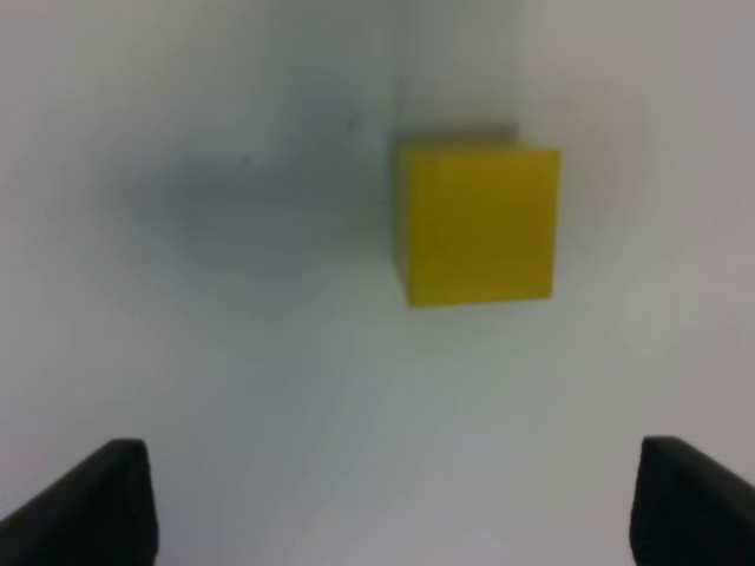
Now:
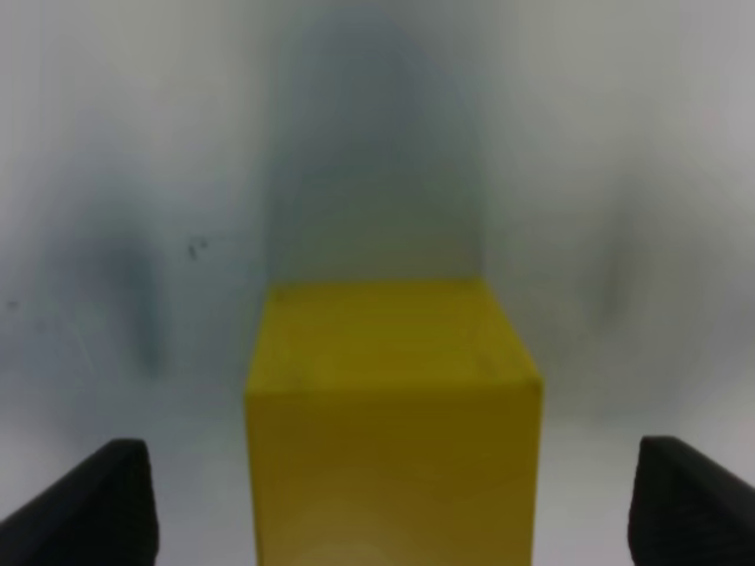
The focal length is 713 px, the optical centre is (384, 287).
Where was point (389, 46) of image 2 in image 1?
[444, 0]
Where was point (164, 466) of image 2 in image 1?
[306, 277]
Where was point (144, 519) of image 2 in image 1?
on the gripper
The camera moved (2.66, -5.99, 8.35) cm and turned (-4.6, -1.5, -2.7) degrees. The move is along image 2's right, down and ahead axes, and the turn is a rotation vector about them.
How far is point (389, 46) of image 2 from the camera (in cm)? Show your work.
Same point in image 1: (444, 0)
Lens distortion: small
Corrected for the turn = (444, 0) rotated by (4.6, 1.5, 2.7) degrees = (481, -66)
Disparity in y = -66 - 46 = -112 px
Pixels from centre = -66 - 287 = -353 px
Depth = (focal length * move down - pixels from centre * move ahead) / disparity = (713 * (-5.99) - (-353) * 8.35) / (-112) = (-4270.87 - (-2947.55)) / (-112) = -1323.32 / (-112) = 11.8 cm
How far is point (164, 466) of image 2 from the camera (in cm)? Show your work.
Same point in image 1: (306, 277)
Lens distortion: small
Corrected for the turn = (306, 277) rotated by (4.6, 1.5, 2.7) degrees = (326, 216)
Disparity in y = 216 - 466 = -250 px
Pixels from centre = 216 - 287 = -71 px
Depth = (focal length * move down - pixels from centre * move ahead) / disparity = (713 * (-5.99) - (-71) * 8.35) / (-250) = (-4270.87 - (-592.85)) / (-250) = -3678.02 / (-250) = 14.7 cm
